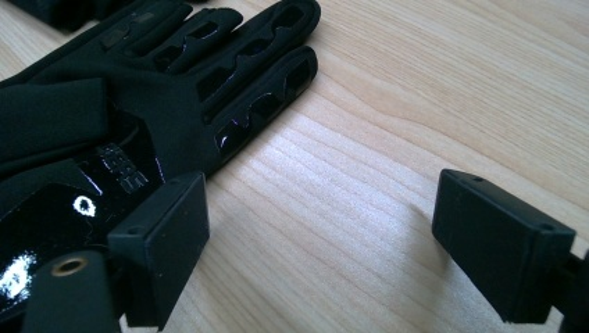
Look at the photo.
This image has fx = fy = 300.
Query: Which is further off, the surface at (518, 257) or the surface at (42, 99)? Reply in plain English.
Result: The surface at (42, 99) is more distant.
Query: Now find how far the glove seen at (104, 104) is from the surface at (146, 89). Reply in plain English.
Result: The distance is about 0.016 meters.
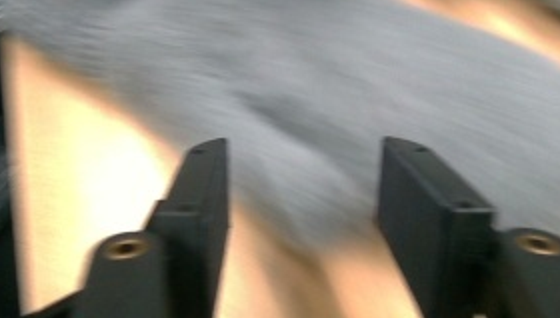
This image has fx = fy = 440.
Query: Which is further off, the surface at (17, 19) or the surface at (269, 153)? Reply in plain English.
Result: The surface at (17, 19) is more distant.
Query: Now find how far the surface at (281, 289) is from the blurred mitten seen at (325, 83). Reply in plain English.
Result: The distance is about 0.077 meters.
